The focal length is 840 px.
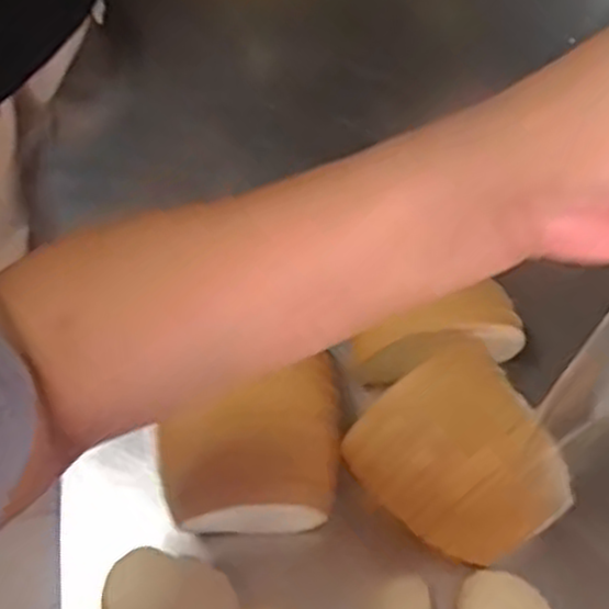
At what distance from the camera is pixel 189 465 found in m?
0.50

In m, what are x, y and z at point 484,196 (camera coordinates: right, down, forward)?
(0.055, -0.033, 0.257)

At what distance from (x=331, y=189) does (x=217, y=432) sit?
0.25m

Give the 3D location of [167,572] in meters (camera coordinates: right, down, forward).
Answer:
(-0.084, 0.164, 0.517)

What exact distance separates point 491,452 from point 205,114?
561mm

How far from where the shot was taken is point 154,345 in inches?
12.07

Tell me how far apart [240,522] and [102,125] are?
0.43 m

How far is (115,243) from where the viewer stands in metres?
0.31

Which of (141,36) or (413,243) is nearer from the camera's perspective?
(413,243)

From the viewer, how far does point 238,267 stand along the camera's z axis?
0.29 metres

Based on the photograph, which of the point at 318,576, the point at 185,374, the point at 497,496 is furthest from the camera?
the point at 318,576

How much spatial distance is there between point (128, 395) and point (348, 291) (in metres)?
0.09

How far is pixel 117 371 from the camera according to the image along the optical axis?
0.31 metres

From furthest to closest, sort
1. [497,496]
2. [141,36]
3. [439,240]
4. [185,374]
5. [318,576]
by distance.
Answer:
1. [141,36]
2. [318,576]
3. [497,496]
4. [185,374]
5. [439,240]

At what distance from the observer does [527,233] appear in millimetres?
260

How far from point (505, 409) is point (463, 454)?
0.118ft

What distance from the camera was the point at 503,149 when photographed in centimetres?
24.5

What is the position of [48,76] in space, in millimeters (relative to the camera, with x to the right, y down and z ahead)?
(-206, -184, 684)

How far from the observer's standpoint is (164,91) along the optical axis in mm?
835

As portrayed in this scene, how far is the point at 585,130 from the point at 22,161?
63.3 cm

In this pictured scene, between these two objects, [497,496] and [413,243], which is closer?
[413,243]

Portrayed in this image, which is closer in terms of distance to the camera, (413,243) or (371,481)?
(413,243)

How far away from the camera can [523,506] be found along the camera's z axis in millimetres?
498
